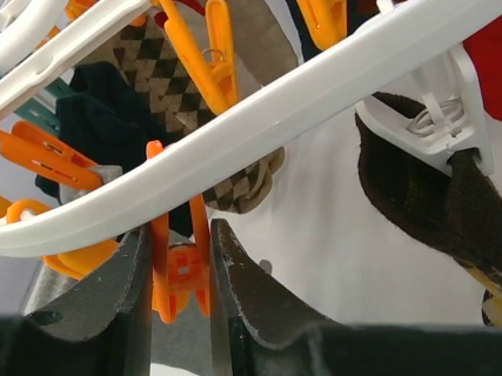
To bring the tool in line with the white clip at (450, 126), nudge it right.
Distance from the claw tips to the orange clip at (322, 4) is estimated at 13 centimetres.
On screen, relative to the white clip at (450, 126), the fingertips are lower.
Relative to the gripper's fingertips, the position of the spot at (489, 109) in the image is higher.
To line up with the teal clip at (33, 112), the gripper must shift left.
